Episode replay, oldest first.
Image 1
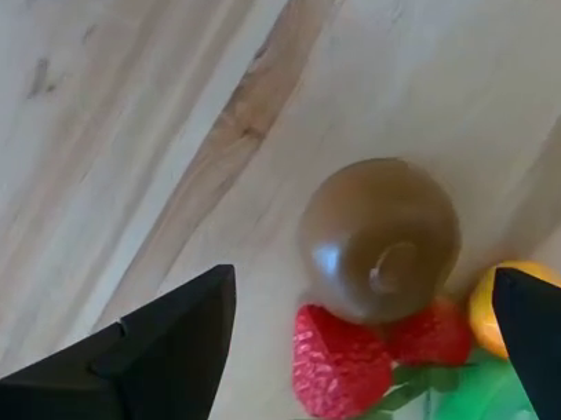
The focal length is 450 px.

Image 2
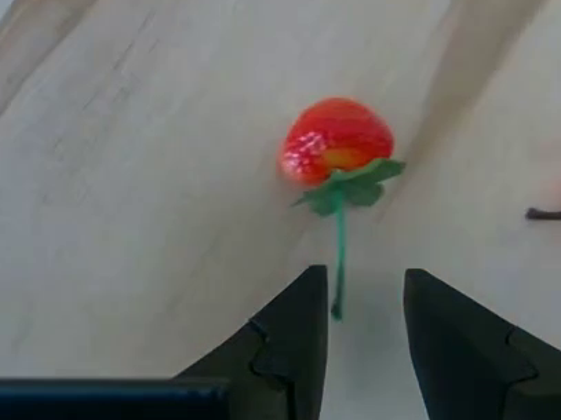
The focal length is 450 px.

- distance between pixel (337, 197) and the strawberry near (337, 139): 16 millimetres
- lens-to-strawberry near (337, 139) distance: 112 millimetres
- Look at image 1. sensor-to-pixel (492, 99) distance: 140 millimetres
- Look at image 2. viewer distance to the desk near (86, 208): 116 millimetres
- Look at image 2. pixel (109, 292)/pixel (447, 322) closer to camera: pixel (447, 322)
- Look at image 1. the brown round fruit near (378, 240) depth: 119 millimetres
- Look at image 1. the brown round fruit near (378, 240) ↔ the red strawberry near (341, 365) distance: 39 millimetres
